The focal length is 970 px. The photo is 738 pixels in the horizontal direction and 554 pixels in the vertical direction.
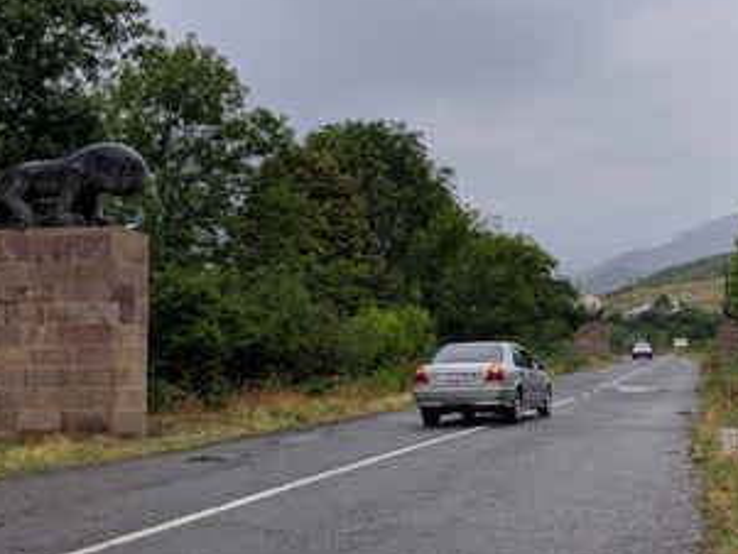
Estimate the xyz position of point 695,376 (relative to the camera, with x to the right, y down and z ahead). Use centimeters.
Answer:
(1579, 483, 4515)

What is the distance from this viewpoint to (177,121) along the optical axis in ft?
116

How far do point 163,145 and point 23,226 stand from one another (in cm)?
1981

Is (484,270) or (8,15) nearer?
(8,15)

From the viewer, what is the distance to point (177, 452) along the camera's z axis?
14568 millimetres

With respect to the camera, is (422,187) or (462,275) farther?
(422,187)

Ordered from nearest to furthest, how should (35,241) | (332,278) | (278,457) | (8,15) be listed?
(278,457) → (35,241) → (8,15) → (332,278)

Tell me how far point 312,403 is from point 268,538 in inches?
641

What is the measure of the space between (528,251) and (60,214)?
50529 millimetres

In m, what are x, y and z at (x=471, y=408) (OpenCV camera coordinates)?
(1.99, 2.53, 18.45)

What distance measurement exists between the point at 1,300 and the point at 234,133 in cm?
2035

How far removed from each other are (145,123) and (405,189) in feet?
89.4

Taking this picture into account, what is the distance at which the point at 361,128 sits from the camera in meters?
60.7

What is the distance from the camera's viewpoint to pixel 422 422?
1940cm

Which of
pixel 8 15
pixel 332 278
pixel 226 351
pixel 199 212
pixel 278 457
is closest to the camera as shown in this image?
pixel 278 457

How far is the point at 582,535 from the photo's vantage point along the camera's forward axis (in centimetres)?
732

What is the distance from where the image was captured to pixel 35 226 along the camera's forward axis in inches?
627

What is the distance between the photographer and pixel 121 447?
1480 centimetres

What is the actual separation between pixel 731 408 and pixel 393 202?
41397mm

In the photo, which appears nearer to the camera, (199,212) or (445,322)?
(199,212)

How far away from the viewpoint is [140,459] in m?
13.6

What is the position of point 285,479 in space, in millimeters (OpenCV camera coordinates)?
(-901, 2249, 10937)

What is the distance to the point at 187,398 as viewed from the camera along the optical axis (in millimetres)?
21732
